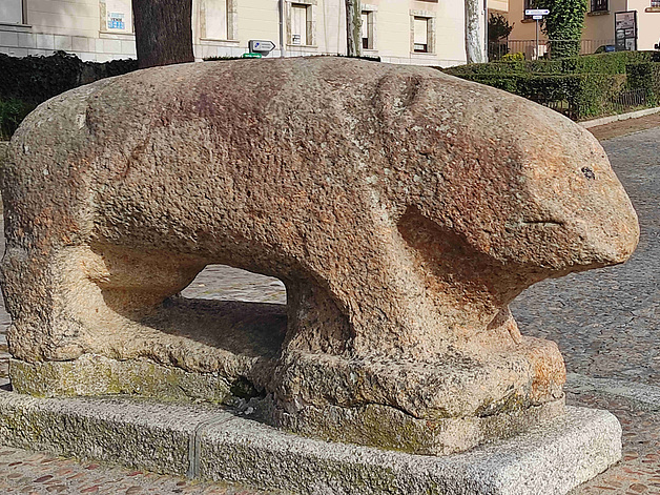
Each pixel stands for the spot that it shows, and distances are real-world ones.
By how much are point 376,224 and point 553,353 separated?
0.85m

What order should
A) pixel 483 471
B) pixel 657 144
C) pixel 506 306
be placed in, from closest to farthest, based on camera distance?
pixel 483 471 < pixel 506 306 < pixel 657 144

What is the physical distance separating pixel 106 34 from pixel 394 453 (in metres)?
19.4

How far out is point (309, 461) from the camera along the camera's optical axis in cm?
319

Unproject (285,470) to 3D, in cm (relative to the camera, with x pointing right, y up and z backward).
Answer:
(-15, -73, -323)

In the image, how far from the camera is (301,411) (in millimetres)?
3316

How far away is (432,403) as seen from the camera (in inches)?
121

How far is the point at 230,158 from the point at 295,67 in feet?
1.41

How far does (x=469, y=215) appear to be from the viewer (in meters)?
3.09

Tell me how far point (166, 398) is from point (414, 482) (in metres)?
1.19

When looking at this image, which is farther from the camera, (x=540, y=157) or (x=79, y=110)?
(x=79, y=110)

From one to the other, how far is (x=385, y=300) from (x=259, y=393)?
27.6 inches

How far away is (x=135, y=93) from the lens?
3646 millimetres

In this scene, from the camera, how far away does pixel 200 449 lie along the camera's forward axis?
3402 millimetres

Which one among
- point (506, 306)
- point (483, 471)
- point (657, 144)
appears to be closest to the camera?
point (483, 471)

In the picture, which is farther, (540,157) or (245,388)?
(245,388)

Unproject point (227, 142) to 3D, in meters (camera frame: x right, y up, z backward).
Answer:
(-0.35, 0.36, -3.37)

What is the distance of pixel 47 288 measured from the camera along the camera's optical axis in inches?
148

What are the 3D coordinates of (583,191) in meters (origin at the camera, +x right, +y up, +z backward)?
(0.79, 0.17, -3.06)

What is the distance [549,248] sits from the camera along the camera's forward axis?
3059 millimetres

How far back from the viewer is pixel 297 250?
3314 millimetres

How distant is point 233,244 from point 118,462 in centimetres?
92

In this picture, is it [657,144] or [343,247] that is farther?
[657,144]
